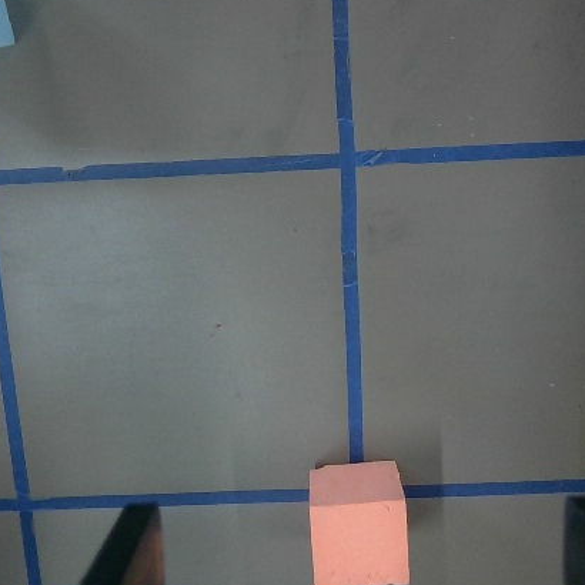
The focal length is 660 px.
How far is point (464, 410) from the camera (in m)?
0.47
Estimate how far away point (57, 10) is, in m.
0.42
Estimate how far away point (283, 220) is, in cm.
44.7
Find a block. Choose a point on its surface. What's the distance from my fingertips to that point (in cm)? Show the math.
Where the fingertips would meet: pixel (358, 514), depth ≈ 16.0 cm
Block: pixel (358, 514), depth ≈ 41.9 cm
Ahead = object depth - fingertip depth = 41.9 - 16.0 = 25.9 cm
Right of the fingertips ≈ 1.9 cm
Down from the fingertips ≈ 9.3 cm
Straight-line distance = sqrt(ahead^2 + right^2 + down^2) = sqrt(25.9^2 + 1.9^2 + 9.3^2) = 27.6 cm
